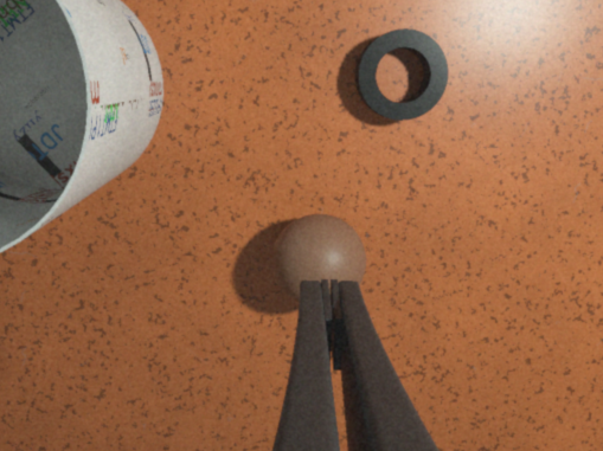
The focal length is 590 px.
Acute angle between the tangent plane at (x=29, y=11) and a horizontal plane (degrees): 0
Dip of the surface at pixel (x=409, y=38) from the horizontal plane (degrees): 0
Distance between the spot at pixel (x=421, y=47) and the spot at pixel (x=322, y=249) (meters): 0.129
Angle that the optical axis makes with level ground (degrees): 76
